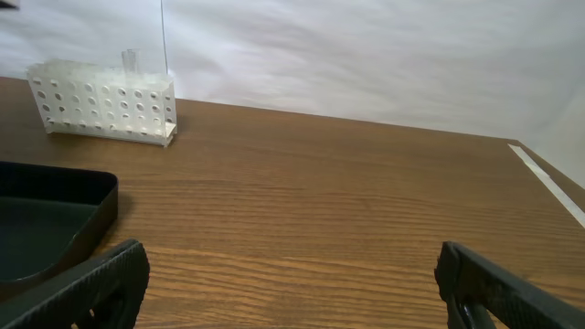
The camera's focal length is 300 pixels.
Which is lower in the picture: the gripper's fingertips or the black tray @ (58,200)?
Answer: The gripper's fingertips are lower in the picture.
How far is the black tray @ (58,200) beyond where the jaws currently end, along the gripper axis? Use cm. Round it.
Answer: 19 centimetres in the pointing direction.
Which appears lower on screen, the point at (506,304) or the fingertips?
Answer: The point at (506,304) is lower in the 2D image.
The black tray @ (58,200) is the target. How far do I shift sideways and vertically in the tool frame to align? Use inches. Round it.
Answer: You'd move 10 inches to the left and 4 inches down.
